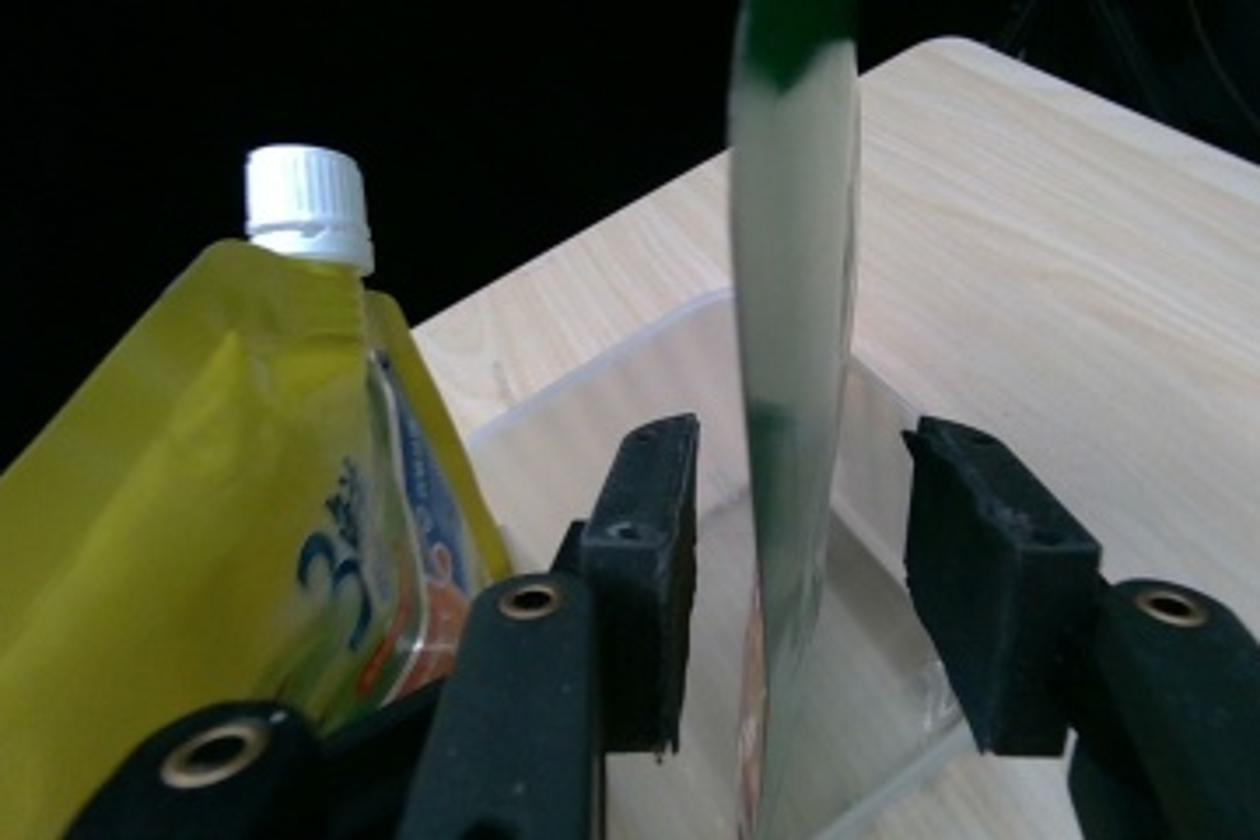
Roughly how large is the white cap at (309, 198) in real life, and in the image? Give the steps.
Real span ≈ 2.1 cm
Endpoints: (309, 148), (309, 257)
Span in pixels = 257 - 148 = 109 px
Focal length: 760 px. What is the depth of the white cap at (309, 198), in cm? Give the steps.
Depth = focal length × real span / span in pixels = 760 × 2.1 / 109 = 14.6 cm
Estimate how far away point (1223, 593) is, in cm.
24.3
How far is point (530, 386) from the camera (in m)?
0.379
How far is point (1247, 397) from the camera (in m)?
0.282
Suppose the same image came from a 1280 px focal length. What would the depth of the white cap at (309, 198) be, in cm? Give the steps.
Depth = focal length × real span / span in pixels = 1280 × 2.1 / 109 = 24.7 cm
